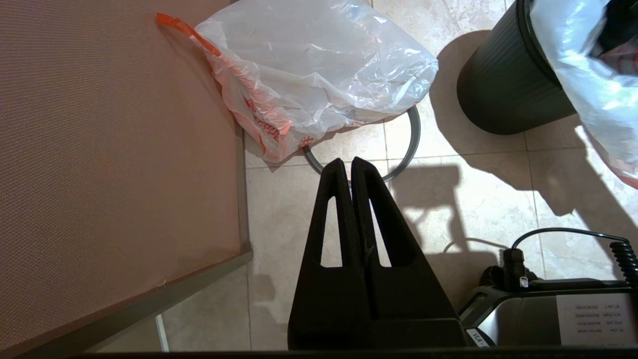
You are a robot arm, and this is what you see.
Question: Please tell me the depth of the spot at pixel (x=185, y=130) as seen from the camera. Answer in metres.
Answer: Roughly 0.436 metres from the viewpoint.

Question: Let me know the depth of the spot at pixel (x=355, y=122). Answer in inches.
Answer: 26.2 inches or so.

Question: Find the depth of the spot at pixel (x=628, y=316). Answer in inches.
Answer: Depth: 15.9 inches.

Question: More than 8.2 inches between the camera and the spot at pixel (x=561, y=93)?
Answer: Yes.

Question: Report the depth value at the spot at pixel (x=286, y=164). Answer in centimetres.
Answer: Estimated at 70.0 centimetres.

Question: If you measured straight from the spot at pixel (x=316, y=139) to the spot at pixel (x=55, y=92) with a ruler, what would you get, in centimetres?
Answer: About 45.0 centimetres apart.

